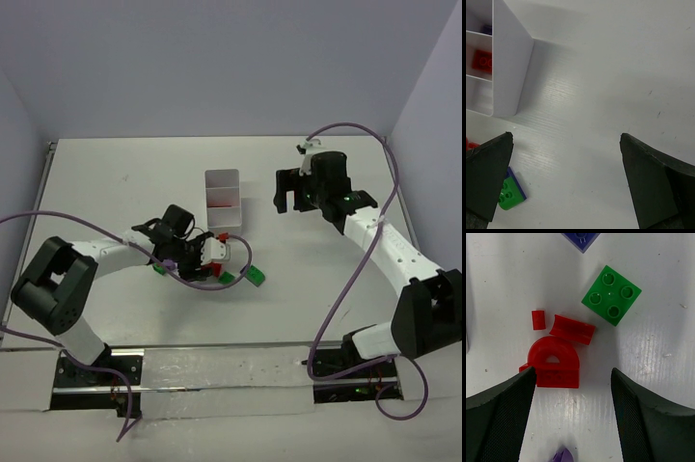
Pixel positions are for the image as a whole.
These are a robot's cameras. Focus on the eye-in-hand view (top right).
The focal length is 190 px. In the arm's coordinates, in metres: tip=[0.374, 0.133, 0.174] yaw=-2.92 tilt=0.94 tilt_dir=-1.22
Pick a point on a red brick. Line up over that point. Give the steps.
Red brick: pixel (483, 61)
Spot straight below the gripper: (586, 129)
Offset right in the image ≈ -0.174 m
Offset up in the image ≈ 0.114 m
Image right, in the arm's axes = (cos(yaw), sin(yaw)) = (cos(-2.92), sin(-2.92)) = (-0.976, -0.220)
Image up, in the arm's axes = (-sin(yaw), cos(yaw)) = (0.220, -0.976)
Move = offset right * image right + offset up * image up = -0.174 * (-0.976, -0.220) + 0.114 * (0.220, -0.976) = (0.195, -0.073) m
New position = tip + move = (0.374, 0.133) + (0.195, -0.073) = (0.569, 0.060) m
Length of the move = sqrt(0.195^2 + (-0.073)^2) = 0.208 m
Lined up before moving (within 0.02 m)? 0.208 >= 0.02, so no
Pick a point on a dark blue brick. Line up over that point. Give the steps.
Dark blue brick: pixel (487, 29)
Spot straight below the gripper: (586, 129)
Offset right in the image ≈ -0.165 m
Offset up in the image ≈ 0.167 m
Image right, in the arm's axes = (cos(yaw), sin(yaw)) = (cos(-2.92), sin(-2.92)) = (-0.976, -0.220)
Image up, in the arm's axes = (-sin(yaw), cos(yaw)) = (0.220, -0.976)
Move = offset right * image right + offset up * image up = -0.165 * (-0.976, -0.220) + 0.167 * (0.220, -0.976) = (0.198, -0.127) m
New position = tip + move = (0.374, 0.133) + (0.198, -0.127) = (0.572, 0.006) m
Length of the move = sqrt(0.198^2 + (-0.127)^2) = 0.235 m
Lined up before moving (within 0.02 m)? 0.235 >= 0.02, so no
